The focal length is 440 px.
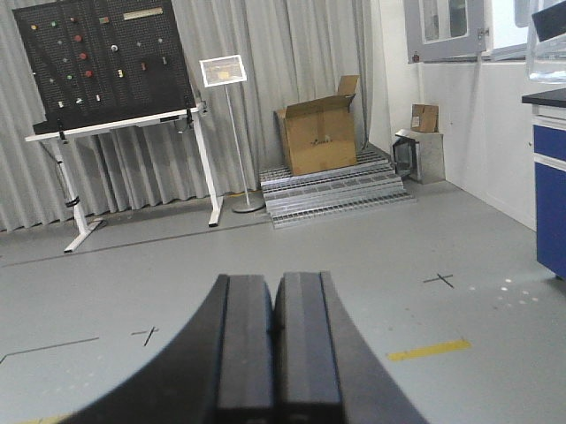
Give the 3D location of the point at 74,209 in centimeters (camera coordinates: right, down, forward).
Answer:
(-146.7, 12.4, 325.2)

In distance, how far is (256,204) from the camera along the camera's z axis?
333.3 centimetres

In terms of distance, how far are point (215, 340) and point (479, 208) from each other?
2788 mm

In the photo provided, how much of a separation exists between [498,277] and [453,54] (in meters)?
1.25

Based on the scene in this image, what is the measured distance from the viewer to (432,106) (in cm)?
314.0

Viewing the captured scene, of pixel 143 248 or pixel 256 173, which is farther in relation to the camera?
pixel 256 173

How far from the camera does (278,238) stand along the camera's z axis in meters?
2.67

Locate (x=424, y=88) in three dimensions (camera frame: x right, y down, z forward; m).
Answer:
(1.144, -0.794, 3.340)

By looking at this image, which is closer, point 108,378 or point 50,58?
point 108,378

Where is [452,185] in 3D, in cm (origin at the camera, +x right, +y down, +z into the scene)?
(124.5, -5.0, 305.9)

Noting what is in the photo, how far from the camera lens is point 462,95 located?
2.73 m

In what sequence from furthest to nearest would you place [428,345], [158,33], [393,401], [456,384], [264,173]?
[264,173] > [158,33] > [428,345] > [456,384] > [393,401]

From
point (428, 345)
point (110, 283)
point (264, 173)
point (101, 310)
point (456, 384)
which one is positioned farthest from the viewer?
point (264, 173)

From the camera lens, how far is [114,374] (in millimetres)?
1653

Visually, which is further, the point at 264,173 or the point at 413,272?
the point at 264,173

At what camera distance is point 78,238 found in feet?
10.60

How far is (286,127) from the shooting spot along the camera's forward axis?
3.07m

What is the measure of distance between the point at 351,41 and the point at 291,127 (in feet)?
3.19

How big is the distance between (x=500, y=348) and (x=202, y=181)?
2.67 meters

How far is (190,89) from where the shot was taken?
2853 millimetres

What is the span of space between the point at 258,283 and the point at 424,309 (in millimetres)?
1780

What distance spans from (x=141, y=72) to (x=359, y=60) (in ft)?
5.63

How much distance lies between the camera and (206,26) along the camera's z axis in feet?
11.13
